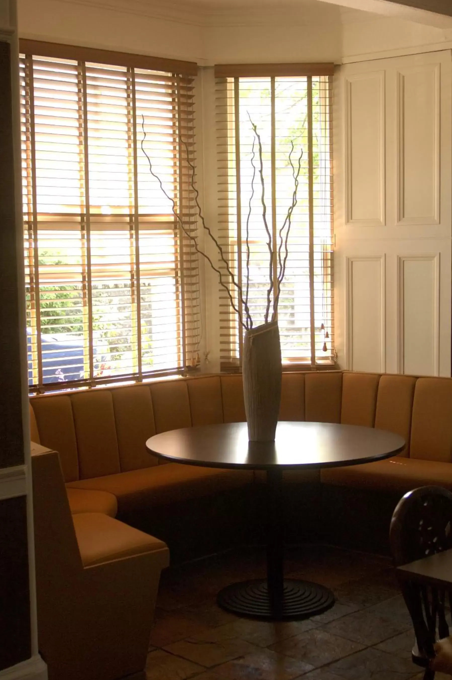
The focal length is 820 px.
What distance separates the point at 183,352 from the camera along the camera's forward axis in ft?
15.8

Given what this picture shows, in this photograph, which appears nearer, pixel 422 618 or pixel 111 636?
pixel 422 618

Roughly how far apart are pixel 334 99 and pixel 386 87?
12.8 inches

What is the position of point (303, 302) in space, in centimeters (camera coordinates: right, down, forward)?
(46, -22, 491)

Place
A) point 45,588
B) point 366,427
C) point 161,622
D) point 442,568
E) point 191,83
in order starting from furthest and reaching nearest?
point 191,83 → point 366,427 → point 161,622 → point 45,588 → point 442,568

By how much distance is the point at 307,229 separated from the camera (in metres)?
4.89

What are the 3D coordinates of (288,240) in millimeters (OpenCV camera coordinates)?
(371, -589, 4854)

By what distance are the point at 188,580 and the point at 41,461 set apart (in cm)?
148

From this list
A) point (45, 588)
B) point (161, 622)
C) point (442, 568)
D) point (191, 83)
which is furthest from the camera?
point (191, 83)

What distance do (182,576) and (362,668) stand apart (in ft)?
3.96

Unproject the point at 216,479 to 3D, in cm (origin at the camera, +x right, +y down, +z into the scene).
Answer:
(-5, 69, 407)

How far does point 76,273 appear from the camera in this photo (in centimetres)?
432

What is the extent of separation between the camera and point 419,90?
181 inches

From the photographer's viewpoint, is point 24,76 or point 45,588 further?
point 24,76

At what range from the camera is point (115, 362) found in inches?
178

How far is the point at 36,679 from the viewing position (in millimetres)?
2670

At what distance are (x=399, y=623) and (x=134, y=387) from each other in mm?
1780

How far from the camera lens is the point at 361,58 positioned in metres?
4.74

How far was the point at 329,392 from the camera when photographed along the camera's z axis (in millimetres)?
4554

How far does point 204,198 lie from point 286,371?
3.74 feet

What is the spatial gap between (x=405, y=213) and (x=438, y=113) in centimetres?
57

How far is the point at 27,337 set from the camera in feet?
13.1

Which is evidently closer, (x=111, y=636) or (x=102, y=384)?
(x=111, y=636)
